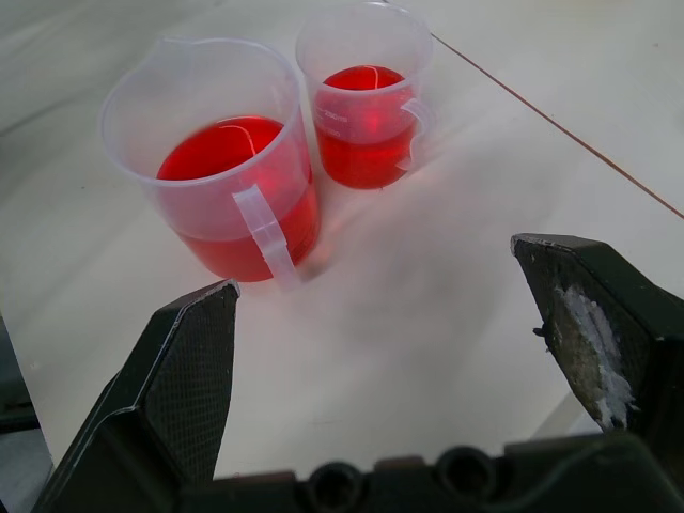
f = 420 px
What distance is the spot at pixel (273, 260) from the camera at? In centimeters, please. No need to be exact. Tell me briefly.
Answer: Measured from the camera, the spot at pixel (273, 260) is 20 centimeters away.
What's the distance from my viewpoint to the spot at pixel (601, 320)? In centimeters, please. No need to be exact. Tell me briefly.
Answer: The depth of the spot at pixel (601, 320) is 7 centimeters.
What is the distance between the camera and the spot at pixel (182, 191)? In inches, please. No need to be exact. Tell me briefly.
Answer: The spot at pixel (182, 191) has a depth from the camera of 7 inches.
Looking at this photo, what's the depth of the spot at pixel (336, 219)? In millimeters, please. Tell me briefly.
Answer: In this image, the depth of the spot at pixel (336, 219) is roughly 270 millimeters.
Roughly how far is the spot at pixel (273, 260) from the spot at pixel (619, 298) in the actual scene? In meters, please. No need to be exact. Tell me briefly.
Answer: Going straight from the spot at pixel (273, 260) to the spot at pixel (619, 298) covers 0.16 meters.
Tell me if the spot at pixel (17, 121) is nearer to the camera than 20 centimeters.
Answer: no
